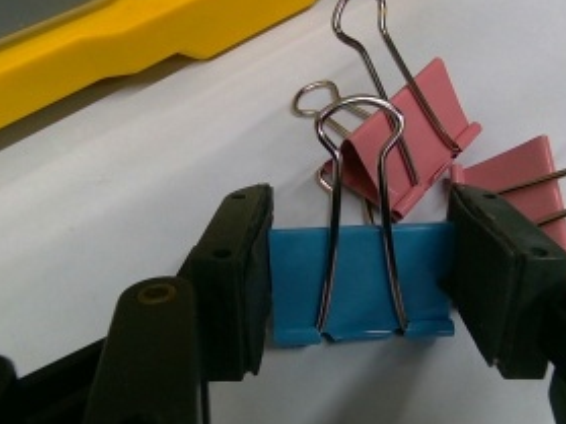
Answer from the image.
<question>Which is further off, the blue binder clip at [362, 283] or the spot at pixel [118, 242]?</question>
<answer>The spot at pixel [118, 242]</answer>
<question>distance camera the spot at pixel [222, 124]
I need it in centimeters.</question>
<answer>~14.2 centimeters</answer>
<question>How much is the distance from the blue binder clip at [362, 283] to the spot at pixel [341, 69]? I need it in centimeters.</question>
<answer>~8.9 centimeters</answer>
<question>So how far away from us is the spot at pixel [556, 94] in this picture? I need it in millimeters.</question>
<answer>~141 millimeters</answer>
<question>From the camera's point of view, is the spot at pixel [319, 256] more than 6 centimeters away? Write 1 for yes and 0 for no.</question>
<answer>1</answer>
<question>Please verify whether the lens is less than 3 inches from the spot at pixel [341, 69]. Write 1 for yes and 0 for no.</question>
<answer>0</answer>
